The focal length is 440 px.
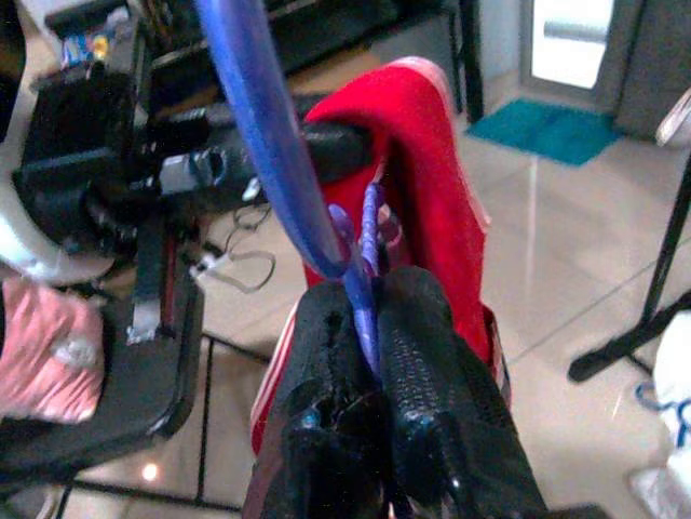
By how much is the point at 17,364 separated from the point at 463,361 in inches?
36.32

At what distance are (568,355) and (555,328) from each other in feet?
0.228

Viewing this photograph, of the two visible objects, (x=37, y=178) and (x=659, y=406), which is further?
(x=659, y=406)

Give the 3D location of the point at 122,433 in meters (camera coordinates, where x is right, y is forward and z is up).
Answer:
(-0.417, 0.805, -0.336)

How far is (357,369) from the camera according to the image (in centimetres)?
6.6

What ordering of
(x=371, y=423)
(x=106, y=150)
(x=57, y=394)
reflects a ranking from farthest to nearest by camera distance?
1. (x=57, y=394)
2. (x=106, y=150)
3. (x=371, y=423)

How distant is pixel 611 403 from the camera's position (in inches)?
33.90

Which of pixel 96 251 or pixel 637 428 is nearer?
pixel 96 251

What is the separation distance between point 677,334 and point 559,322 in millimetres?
224

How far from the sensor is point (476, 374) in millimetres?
63

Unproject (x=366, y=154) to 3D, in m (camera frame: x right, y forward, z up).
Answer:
(0.006, 0.139, 0.031)

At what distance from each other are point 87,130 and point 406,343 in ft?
0.402

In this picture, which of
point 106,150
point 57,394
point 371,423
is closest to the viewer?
point 371,423

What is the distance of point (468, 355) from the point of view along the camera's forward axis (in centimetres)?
6.5

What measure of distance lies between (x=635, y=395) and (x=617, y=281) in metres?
0.293

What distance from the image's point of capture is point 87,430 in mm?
818

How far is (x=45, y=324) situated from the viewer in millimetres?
781

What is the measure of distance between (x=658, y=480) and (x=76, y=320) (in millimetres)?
1089

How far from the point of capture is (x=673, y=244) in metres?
0.878

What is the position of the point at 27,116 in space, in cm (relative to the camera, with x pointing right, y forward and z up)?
(-10.0, 13.6, 4.2)

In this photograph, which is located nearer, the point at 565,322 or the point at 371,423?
the point at 371,423

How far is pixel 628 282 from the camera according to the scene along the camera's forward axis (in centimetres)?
104.7

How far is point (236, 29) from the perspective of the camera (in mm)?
51
